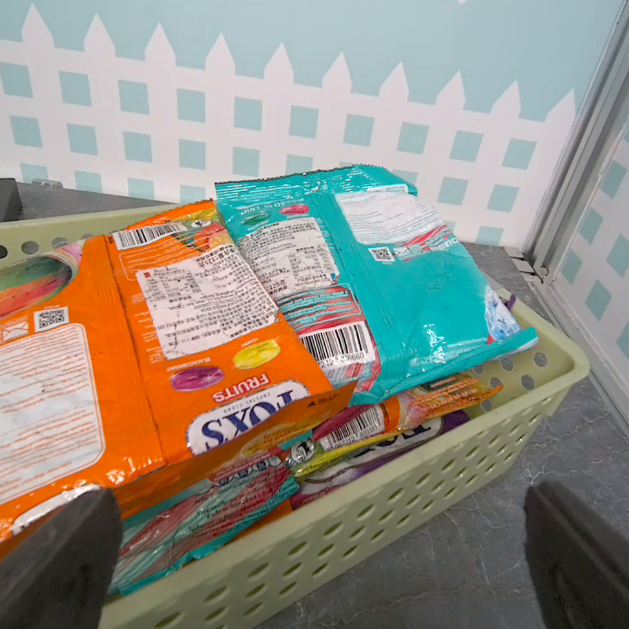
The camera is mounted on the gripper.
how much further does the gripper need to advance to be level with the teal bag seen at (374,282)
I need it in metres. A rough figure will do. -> about 0.13m
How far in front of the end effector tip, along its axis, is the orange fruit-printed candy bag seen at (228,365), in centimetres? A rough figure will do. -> about 7cm
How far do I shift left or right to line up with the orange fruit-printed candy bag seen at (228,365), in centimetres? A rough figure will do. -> left by 4cm
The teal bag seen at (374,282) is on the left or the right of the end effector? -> right
